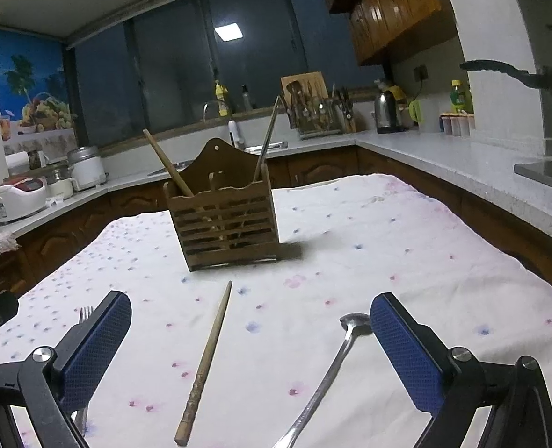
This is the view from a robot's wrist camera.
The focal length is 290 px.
The wooden caddy at pixel (x=227, y=224) appears at a camera distance of 40.7 cm.
Behind the metal spoon at pixel (x=315, y=400), at a greater camera distance, sits the wooden chopstick at pixel (x=206, y=361), by 5.6 cm.
As far as I can tell, the spot at (x=317, y=14) is 177.1 cm from the camera.
The spot at (x=428, y=108) lies at roughly 114.5 cm from the camera.
In terms of distance to the camera, between the spot at (x=487, y=138) and the spot at (x=190, y=8) the larger belongs to the spot at (x=190, y=8).
